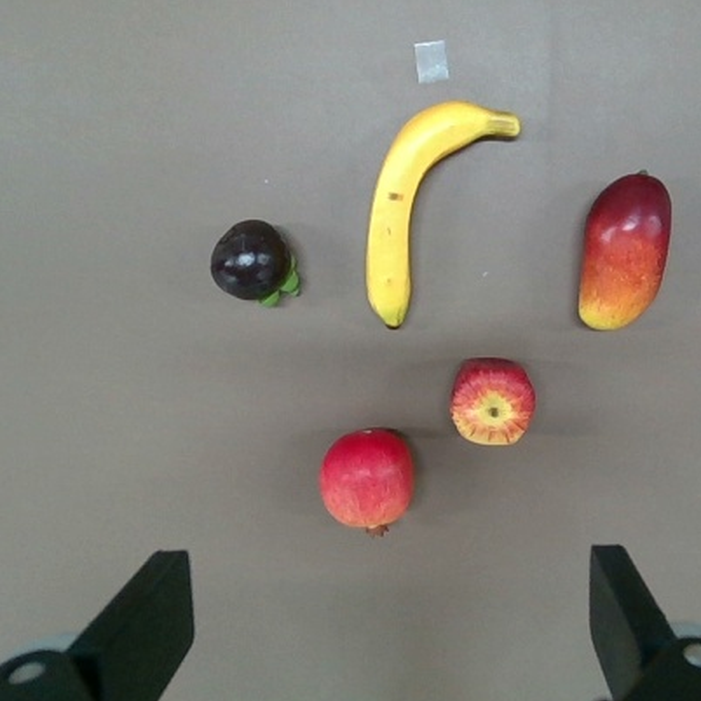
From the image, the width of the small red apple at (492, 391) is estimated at 6 cm.
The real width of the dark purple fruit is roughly 6 cm.
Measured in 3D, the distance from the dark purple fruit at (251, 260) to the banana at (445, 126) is 18 cm.
